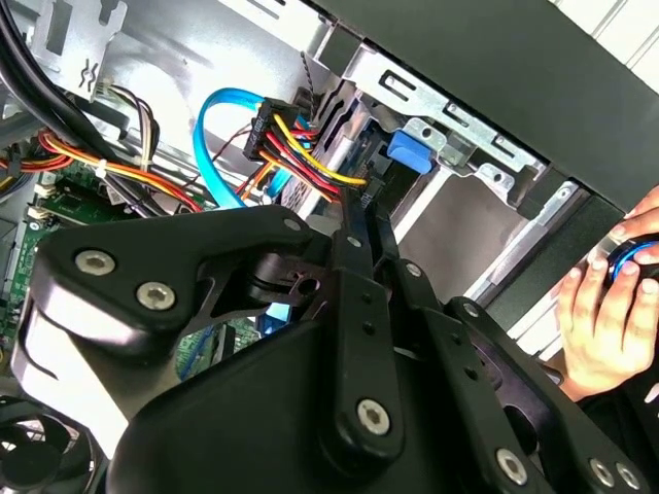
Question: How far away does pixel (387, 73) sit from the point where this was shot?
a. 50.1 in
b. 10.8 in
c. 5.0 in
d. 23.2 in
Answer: c

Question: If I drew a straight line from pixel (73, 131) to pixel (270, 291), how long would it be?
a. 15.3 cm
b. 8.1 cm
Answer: a

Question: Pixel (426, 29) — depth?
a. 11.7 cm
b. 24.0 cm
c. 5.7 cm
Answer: a

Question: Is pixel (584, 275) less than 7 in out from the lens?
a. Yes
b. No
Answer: b

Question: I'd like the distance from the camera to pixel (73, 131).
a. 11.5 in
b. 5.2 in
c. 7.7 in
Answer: c

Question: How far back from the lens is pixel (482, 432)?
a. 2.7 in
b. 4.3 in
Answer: a

